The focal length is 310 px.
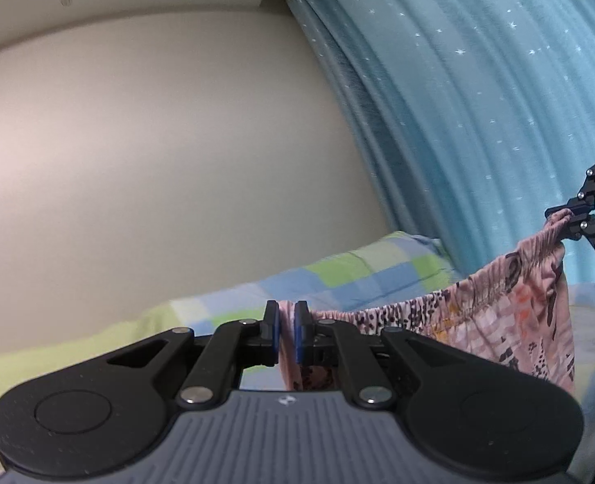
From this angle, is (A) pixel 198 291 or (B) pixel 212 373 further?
(A) pixel 198 291

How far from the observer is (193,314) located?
655mm

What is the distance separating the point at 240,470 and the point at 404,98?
51.27 inches

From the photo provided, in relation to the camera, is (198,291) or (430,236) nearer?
(198,291)

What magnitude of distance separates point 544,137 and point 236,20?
4.854ft

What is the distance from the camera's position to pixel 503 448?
3.9 cm

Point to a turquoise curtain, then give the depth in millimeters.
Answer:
(476, 94), 862 millimeters

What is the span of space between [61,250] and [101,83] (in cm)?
69.3

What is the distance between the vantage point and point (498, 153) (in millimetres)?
859

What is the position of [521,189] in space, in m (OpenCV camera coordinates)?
(0.742, -0.174, 0.822)

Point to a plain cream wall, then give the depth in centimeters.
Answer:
[150,156], 96.9 centimeters

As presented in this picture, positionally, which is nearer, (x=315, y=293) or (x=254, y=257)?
(x=315, y=293)

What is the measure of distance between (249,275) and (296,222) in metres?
0.265

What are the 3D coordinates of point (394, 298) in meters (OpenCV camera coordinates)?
(0.288, 0.168, 0.882)

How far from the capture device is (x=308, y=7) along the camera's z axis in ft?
4.212

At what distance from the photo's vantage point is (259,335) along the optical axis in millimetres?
107

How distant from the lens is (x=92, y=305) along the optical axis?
30.34 inches

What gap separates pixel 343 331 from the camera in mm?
102

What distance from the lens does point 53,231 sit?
2.506 ft
